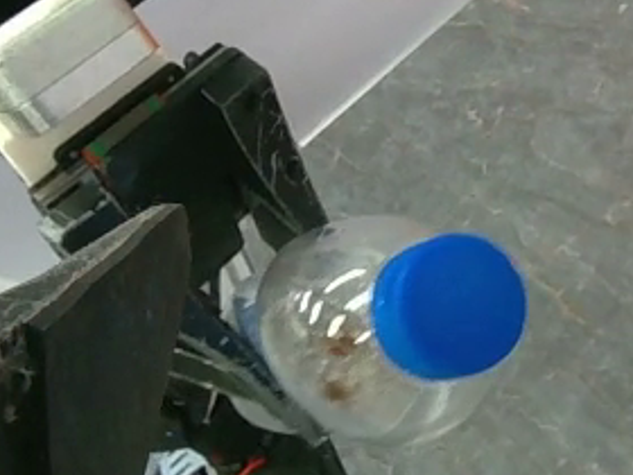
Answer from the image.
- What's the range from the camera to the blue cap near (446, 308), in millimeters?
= 184
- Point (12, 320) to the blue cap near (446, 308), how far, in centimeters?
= 10.0
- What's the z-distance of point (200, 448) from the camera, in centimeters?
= 61.2
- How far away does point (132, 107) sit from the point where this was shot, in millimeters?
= 293
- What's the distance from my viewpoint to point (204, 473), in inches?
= 26.8
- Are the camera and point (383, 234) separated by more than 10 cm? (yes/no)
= yes
